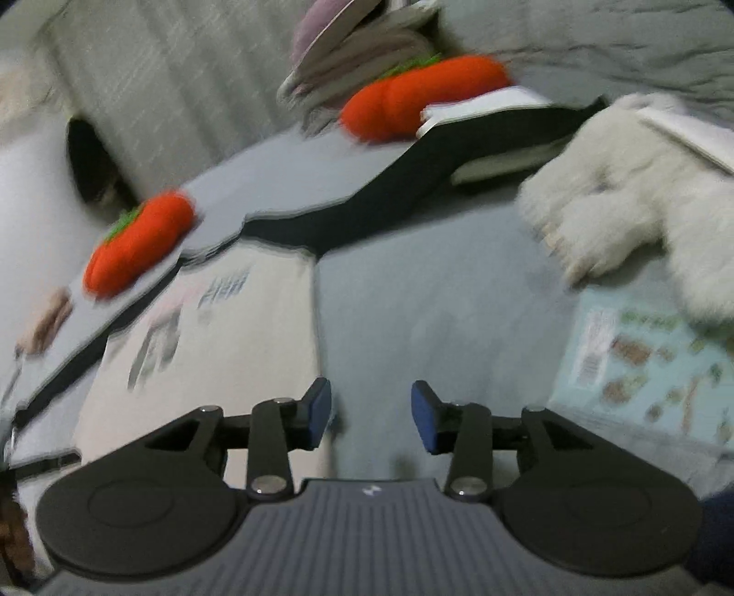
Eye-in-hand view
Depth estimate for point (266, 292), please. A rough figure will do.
376 mm
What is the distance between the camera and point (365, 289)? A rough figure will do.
317 mm
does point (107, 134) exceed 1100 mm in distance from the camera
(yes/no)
yes
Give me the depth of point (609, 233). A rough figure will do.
198 mm
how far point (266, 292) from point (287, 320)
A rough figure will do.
73 mm
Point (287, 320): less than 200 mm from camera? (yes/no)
no
